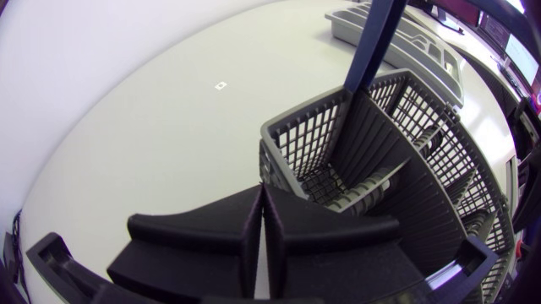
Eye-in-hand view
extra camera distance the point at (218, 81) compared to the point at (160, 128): 0.048 meters
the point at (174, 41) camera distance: 0.444 meters
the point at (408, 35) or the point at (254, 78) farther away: the point at (408, 35)
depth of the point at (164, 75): 0.354 meters
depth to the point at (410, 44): 0.293 meters
